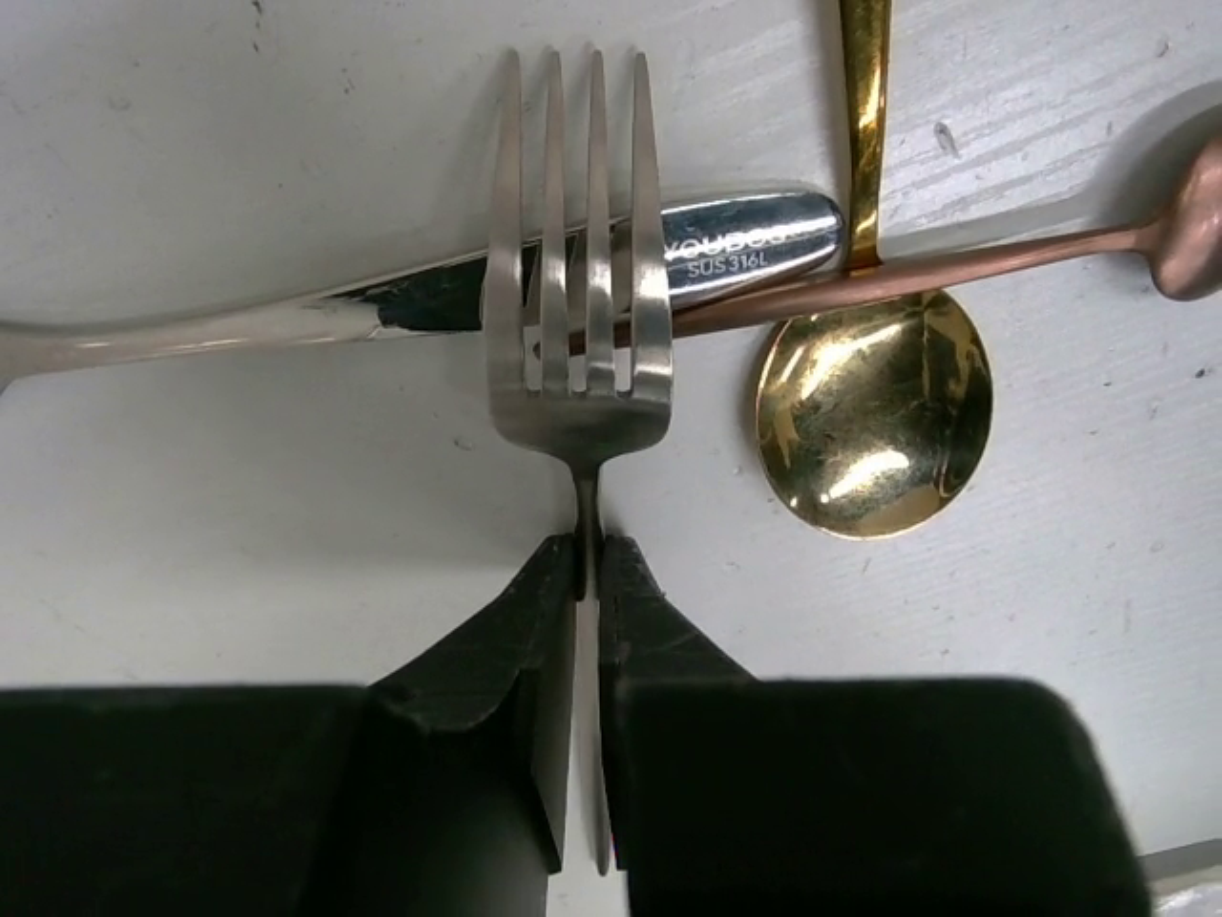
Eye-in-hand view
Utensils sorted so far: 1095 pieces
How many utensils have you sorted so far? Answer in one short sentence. I have sorted 1095 pieces so far.
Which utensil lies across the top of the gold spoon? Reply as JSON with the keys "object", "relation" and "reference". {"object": "copper-coloured utensil", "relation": "on", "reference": "gold spoon"}
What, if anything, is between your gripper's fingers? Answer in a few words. A silver fork
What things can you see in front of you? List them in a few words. Fork, gold spoon, copper-coloured utensil, silver utensil handle, white surface
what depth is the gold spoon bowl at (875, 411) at 4.9 inches
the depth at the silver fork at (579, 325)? 4.2 inches
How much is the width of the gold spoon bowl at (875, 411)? 1.6 inches
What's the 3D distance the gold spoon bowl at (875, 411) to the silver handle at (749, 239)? 1.5 inches
